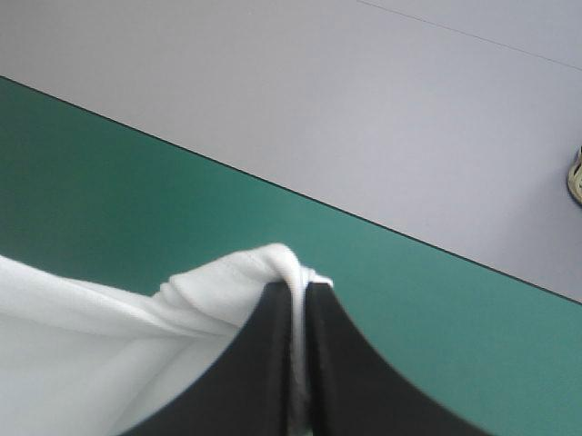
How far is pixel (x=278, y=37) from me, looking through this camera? It's about 492 mm away.
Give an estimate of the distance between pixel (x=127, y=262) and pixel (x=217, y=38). 270 mm
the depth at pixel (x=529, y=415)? It's about 286 mm away.
